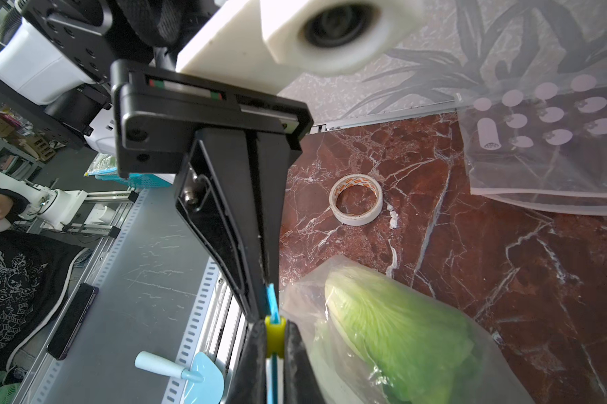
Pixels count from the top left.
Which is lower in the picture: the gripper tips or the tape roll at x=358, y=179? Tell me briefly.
The gripper tips are lower in the picture.
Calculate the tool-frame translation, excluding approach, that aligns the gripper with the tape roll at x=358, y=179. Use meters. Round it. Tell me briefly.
It's 0.16 meters to the right and 0.07 meters down.
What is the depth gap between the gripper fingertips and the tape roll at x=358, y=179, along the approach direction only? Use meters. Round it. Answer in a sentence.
The gripper's remaining advance to be level with the tape roll at x=358, y=179 is 0.35 meters.
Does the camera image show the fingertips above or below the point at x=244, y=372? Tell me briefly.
In the camera image, the fingertips are above the point at x=244, y=372.
